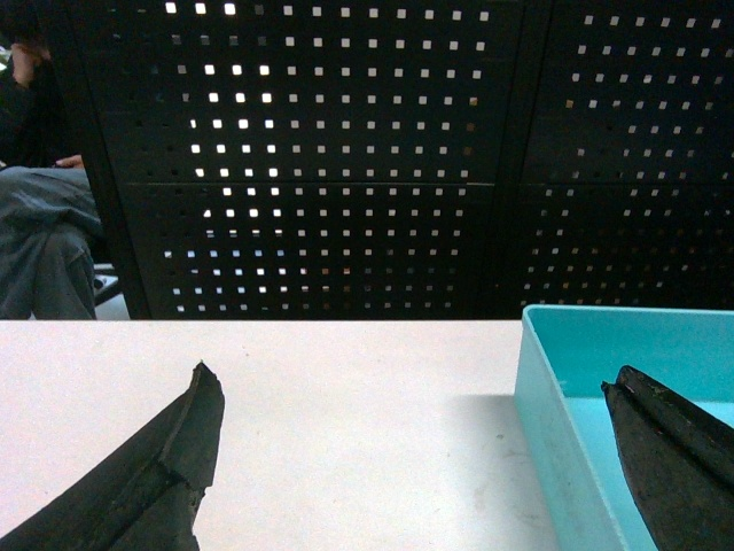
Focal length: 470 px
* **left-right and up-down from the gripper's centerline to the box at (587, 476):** Right 11.6 cm / down 16.6 cm
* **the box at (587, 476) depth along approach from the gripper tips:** 10.1 cm
